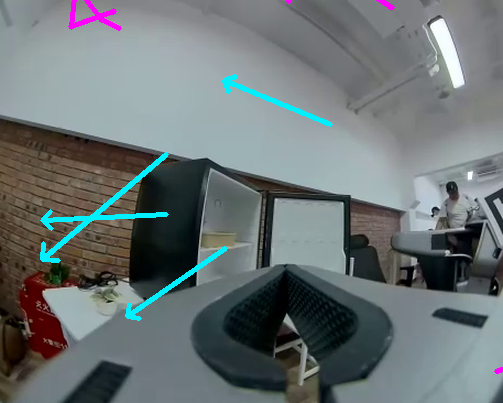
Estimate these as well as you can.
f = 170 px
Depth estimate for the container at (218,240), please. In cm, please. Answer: 57.4 centimetres
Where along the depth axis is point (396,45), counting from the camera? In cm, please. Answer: 101.2 centimetres
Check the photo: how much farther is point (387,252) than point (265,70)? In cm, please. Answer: 89.0 centimetres
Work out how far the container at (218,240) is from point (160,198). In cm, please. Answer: 23.2 centimetres
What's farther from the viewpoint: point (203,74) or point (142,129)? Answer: Point (203,74)
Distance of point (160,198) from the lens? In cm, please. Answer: 52.7 centimetres
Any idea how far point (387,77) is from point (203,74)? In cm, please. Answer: 252.7 centimetres
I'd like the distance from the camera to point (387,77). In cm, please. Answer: 151.1 centimetres
